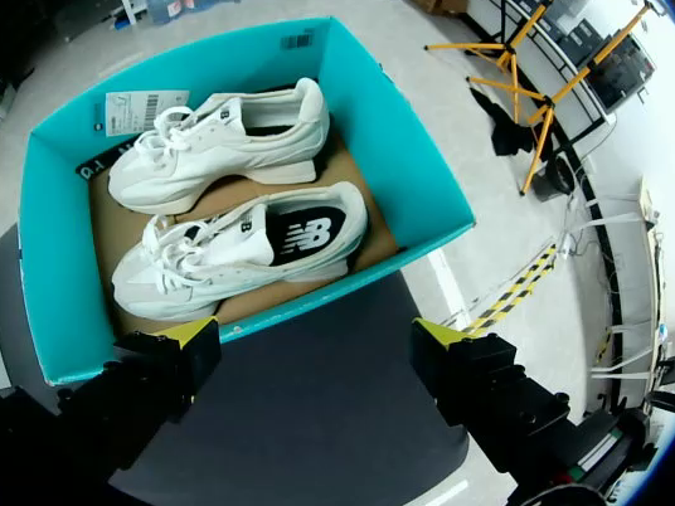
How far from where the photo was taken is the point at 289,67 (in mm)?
281

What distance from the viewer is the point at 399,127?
231 millimetres

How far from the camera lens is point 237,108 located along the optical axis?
219 mm

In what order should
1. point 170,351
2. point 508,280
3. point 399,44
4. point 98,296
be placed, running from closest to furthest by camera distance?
point 170,351
point 98,296
point 508,280
point 399,44

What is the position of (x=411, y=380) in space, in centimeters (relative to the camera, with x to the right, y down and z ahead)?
(10.1, 17.3, 32.2)

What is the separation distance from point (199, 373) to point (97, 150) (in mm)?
355

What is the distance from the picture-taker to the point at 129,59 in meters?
1.073

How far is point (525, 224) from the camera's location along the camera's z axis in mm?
1383

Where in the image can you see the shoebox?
(51, 297)

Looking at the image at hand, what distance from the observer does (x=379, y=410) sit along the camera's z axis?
1.008 ft

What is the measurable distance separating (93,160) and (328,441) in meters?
0.503

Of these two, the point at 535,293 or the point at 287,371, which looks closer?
the point at 287,371

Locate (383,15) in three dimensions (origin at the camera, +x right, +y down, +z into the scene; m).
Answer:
(0.437, -1.938, 1.532)

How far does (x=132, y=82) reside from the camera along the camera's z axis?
0.588 ft

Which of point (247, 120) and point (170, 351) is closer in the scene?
point (170, 351)

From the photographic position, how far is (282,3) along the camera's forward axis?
1.382m

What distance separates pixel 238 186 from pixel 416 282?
1.010 metres

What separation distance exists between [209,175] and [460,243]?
4.109 feet
